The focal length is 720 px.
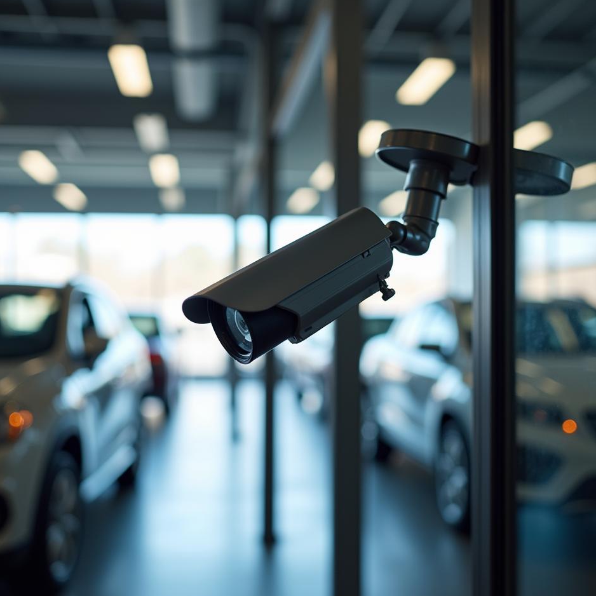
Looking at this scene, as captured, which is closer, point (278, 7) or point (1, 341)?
point (1, 341)

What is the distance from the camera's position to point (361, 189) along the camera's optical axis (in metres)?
2.59

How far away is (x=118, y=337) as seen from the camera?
210 inches

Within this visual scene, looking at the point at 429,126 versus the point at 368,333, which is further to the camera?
the point at 368,333

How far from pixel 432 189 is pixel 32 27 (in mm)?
6978

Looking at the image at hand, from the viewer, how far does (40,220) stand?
16.2 meters

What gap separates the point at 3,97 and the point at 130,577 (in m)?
8.22

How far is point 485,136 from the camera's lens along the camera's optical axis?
1060mm

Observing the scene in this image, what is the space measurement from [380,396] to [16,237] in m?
12.2

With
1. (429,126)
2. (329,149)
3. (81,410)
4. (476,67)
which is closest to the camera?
(476,67)

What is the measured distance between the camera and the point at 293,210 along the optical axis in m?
10.1

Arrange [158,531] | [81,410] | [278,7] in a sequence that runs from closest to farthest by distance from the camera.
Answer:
[81,410], [158,531], [278,7]

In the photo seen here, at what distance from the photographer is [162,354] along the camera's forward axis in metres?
9.38

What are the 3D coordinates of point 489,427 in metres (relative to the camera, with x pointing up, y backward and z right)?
(-0.19, -1.07, 0.28)

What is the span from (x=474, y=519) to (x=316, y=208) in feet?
35.5

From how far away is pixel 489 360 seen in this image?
3.49ft

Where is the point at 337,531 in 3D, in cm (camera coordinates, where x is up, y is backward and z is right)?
(-85, -261, 14)

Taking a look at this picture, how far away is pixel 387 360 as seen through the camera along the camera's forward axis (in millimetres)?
6293

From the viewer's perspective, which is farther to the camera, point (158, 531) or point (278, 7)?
point (278, 7)

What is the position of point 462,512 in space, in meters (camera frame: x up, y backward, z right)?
(-1.33, -4.46, 1.02)

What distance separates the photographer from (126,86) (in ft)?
25.1

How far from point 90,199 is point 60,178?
0.93 m

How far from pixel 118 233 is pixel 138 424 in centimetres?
1112
